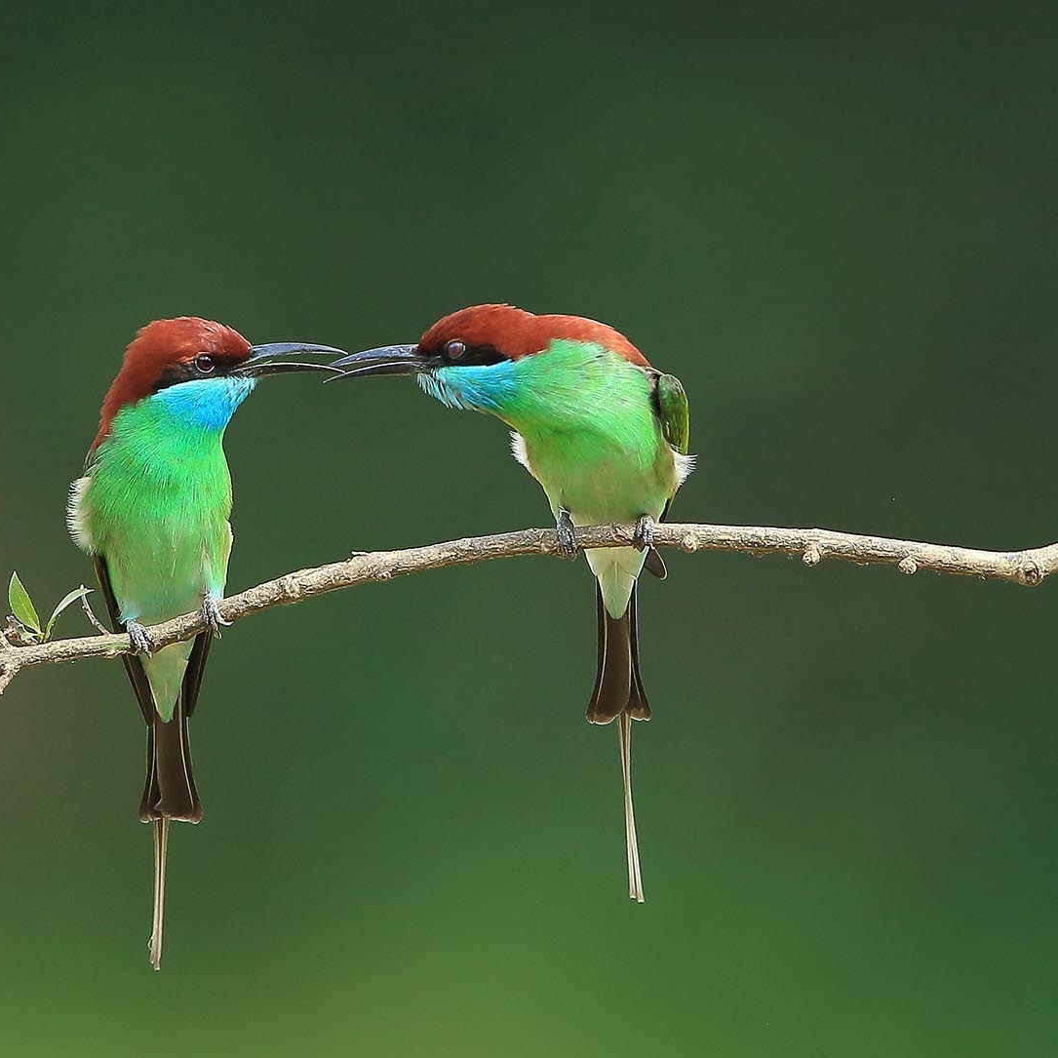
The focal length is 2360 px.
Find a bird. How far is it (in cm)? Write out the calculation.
Pixel: (169, 529)
Endpoints: (153, 965), (184, 318)
Apparent size = sqrt((184 - 153)**2 + (965 - 318)**2) = 648 px
Actual size ~ 20.5 cm
Distance = focal length * actual size / apparent size = 2360 * 20.5 / 648 = 74.7 cm
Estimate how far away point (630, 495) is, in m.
0.717
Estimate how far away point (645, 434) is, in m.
0.708
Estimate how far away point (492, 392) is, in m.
0.679
